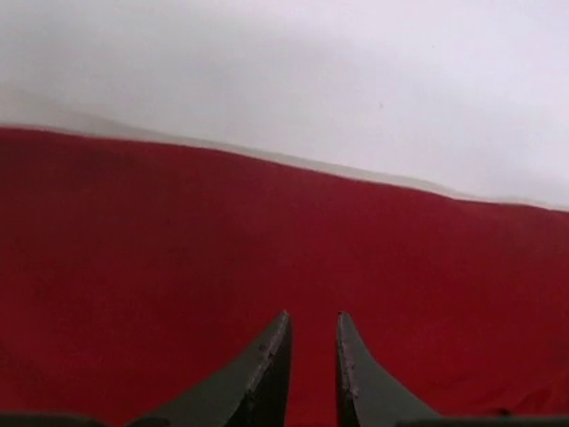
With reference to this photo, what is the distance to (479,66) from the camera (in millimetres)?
259

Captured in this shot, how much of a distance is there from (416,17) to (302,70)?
60 millimetres

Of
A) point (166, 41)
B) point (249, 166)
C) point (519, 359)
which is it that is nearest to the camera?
point (166, 41)

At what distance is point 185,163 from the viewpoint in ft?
0.664

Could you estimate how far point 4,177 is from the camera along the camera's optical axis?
0.176m

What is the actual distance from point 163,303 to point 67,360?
39 millimetres

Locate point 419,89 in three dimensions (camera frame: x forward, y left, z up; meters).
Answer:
(0.246, -0.062, 0.056)

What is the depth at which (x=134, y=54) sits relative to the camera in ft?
0.625

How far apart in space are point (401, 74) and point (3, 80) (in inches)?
6.02

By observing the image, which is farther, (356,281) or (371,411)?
(356,281)

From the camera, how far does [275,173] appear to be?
0.221 metres

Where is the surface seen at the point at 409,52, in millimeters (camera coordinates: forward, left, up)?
(239, -55, 71)

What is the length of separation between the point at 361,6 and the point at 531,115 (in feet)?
0.396

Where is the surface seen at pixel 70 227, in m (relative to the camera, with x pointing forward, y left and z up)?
(0.187, 0.071, -0.005)

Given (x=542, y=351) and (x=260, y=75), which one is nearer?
(x=260, y=75)

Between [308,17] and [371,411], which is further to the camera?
[308,17]

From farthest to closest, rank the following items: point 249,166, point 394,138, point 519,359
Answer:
point 519,359
point 394,138
point 249,166

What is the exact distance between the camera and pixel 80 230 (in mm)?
188

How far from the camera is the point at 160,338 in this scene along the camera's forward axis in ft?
0.687

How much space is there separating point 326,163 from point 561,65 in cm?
15.3

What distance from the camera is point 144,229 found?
198 mm

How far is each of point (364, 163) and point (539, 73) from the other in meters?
0.117

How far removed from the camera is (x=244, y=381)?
0.310 ft
